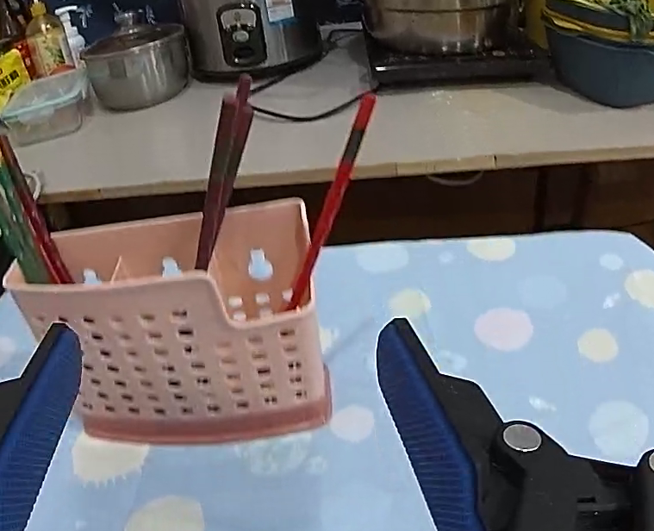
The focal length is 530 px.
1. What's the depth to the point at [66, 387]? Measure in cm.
About 10 centimetres.
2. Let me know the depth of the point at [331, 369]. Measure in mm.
Approximately 401 millimetres.
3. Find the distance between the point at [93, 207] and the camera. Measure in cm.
The camera is 66 centimetres from the point at [93, 207].
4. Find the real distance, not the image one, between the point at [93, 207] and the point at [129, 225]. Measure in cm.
Estimated: 39 centimetres.
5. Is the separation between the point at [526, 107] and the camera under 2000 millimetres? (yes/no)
Yes.
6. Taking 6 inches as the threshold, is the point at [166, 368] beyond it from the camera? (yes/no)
Yes.
